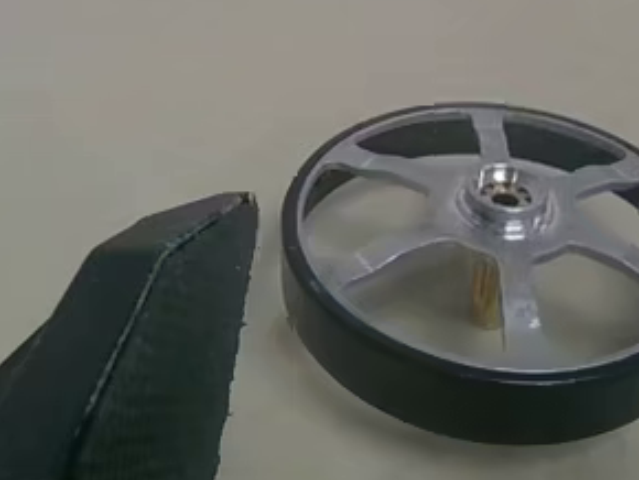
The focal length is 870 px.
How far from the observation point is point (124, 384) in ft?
0.223

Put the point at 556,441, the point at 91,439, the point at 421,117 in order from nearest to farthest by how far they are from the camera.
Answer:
the point at 91,439 → the point at 556,441 → the point at 421,117

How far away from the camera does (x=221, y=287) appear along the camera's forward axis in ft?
0.302

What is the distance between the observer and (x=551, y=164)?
18.6cm

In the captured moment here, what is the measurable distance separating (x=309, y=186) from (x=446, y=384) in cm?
5.1

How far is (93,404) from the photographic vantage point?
6.5cm

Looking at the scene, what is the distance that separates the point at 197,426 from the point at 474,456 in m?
0.080

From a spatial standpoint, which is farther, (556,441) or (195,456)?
(556,441)

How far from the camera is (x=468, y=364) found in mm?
138

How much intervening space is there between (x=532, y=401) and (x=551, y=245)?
0.102 ft

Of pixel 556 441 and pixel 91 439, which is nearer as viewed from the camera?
pixel 91 439

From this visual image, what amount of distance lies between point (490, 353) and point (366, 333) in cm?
3.2

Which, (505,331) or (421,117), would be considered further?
(421,117)

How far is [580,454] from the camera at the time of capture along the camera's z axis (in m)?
0.151

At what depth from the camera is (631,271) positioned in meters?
0.149

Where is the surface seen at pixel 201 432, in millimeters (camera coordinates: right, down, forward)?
(-11, 18, 85)

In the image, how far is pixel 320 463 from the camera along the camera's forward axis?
0.150 m

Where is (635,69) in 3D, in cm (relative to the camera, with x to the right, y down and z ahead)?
(9.8, -5.3, 25.7)

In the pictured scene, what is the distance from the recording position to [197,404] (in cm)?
8.3

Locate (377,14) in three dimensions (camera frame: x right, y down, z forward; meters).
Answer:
(0.019, -0.075, 0.285)

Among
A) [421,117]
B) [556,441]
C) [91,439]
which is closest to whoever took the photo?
[91,439]

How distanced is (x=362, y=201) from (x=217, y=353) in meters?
0.114

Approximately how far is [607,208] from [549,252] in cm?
5.2
